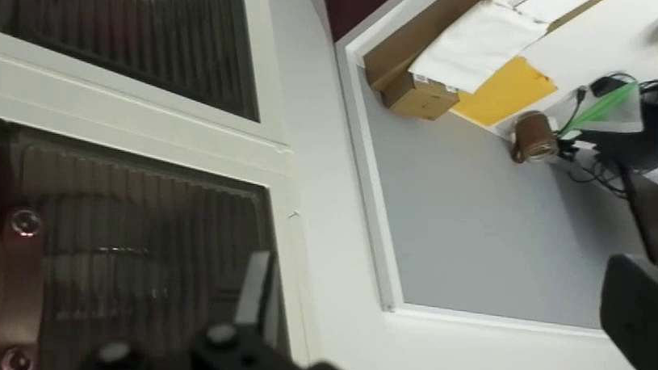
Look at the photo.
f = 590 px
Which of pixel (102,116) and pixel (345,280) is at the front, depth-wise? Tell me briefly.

Of pixel (102,116) and pixel (345,280), the camera is closer to pixel (102,116).

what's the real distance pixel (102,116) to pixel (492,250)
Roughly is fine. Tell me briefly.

Measured point to point, pixel (102,116) and pixel (492,250) are 4 feet apart.

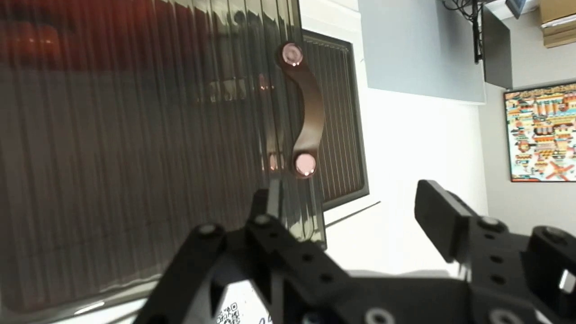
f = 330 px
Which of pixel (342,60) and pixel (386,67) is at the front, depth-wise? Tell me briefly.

Of pixel (342,60) and pixel (386,67), the camera is closer to pixel (342,60).

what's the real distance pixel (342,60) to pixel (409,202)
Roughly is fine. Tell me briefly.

Measured point to point, pixel (342,60) and pixel (409,202) are 4 feet apart.

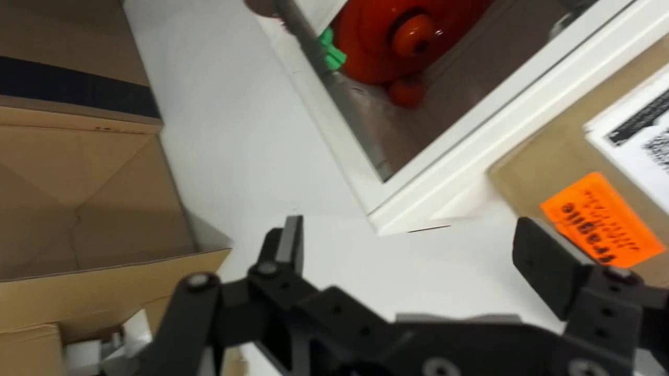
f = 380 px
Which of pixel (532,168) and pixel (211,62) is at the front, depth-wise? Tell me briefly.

Of pixel (532,168) and pixel (211,62), the camera is closer to pixel (532,168).

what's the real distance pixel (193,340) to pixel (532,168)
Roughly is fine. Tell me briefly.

Measured point to point, pixel (193,340) and pixel (532,168) are 1 foot apart.

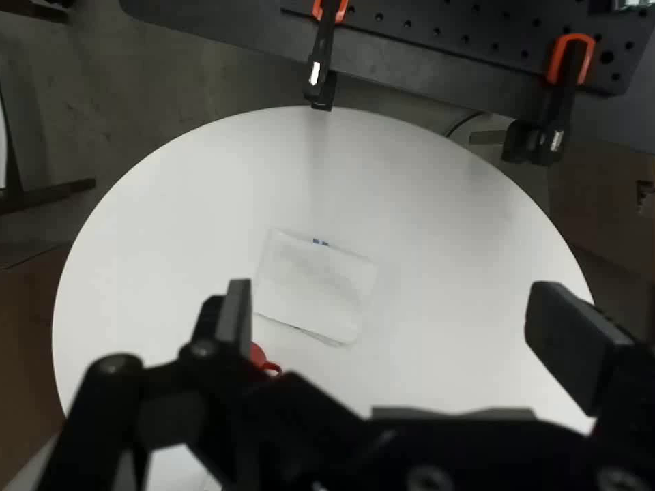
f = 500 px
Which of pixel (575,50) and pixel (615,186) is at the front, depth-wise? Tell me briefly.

Of pixel (575,50) and pixel (615,186), the camera is closer to pixel (575,50).

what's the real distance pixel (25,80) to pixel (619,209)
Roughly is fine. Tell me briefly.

Measured point to point, pixel (25,80) and pixel (619,209) are 5 feet apart.

